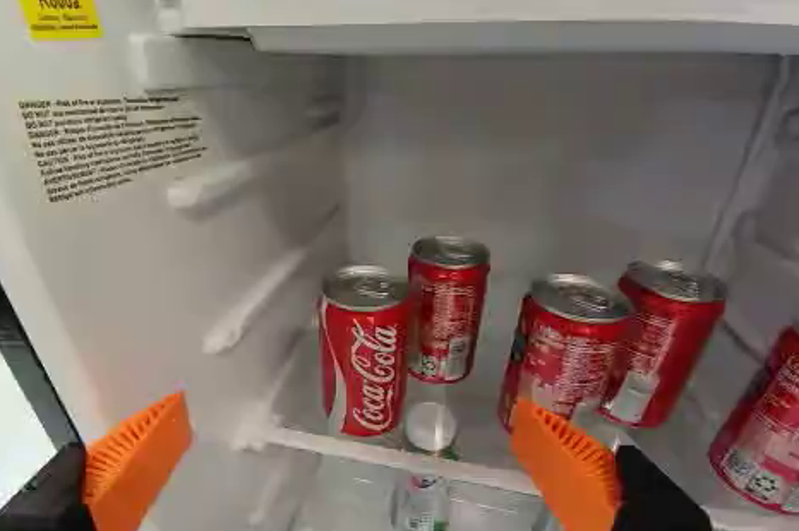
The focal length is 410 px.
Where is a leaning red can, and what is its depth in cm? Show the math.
Location: (664, 341)
Edges: (626, 425), (681, 266)
Size in the image = √((681 - 626)² + (425 - 266)²) = 168 px
True size ≈ 10.9 cm
Depth = focal length × true size / size in the image = 410 × 10.9 / 168 = 26.6 cm
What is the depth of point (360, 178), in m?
0.438
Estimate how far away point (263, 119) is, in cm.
26.0
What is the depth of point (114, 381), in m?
0.171
